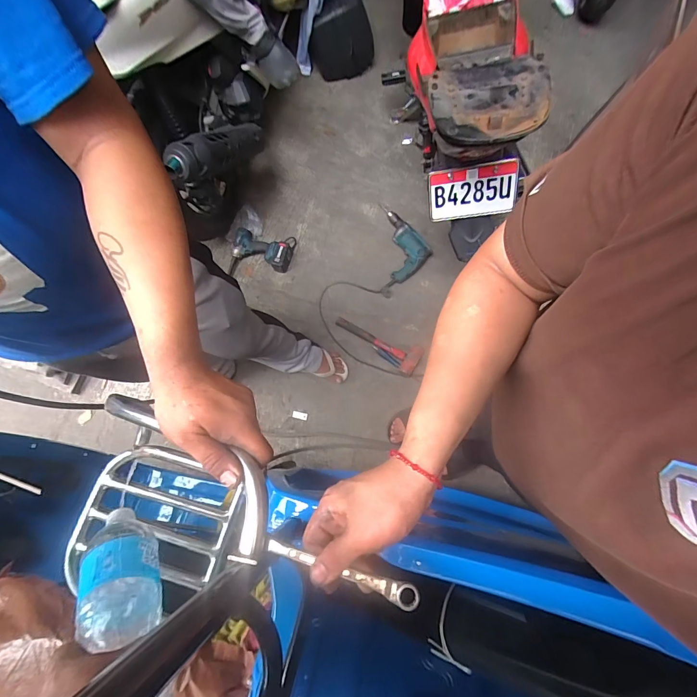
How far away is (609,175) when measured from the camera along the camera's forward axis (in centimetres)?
23.5

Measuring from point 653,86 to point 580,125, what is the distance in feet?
6.417

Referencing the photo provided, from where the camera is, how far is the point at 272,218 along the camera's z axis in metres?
1.601

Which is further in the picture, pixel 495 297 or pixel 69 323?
pixel 69 323

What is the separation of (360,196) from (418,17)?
0.837 m

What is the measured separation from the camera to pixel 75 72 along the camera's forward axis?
291 millimetres

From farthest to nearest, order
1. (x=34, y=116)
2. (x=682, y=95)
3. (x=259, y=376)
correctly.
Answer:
(x=259, y=376), (x=34, y=116), (x=682, y=95)

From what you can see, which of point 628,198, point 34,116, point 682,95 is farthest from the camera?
point 34,116

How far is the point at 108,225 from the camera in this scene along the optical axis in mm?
355

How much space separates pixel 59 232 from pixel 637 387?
58.3 cm

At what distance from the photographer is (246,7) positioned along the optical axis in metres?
1.042

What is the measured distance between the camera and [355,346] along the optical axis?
1435 mm

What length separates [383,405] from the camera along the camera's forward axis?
1.375m

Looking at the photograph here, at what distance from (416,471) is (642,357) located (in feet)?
0.583

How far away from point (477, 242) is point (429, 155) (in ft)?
1.267

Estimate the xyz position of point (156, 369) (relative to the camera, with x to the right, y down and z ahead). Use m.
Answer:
(-0.190, 0.021, 0.360)

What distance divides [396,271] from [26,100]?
4.180ft

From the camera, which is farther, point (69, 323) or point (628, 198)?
point (69, 323)

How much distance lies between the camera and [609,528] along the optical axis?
0.262 meters

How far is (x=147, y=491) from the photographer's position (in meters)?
0.595

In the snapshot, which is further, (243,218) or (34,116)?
(243,218)

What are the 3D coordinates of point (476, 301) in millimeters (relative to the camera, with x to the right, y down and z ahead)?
(120, -44, 340)

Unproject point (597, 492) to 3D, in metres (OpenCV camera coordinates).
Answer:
(0.189, 0.110, 0.275)
